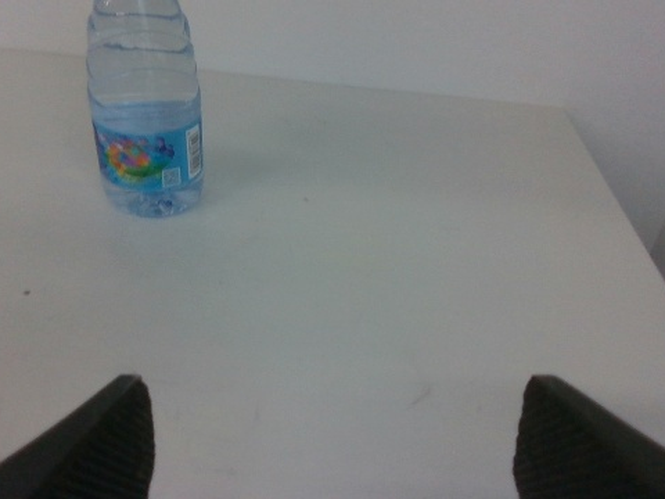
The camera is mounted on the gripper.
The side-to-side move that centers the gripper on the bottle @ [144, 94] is 10.0 cm to the left.
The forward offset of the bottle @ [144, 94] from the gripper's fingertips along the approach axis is 26.6 cm.
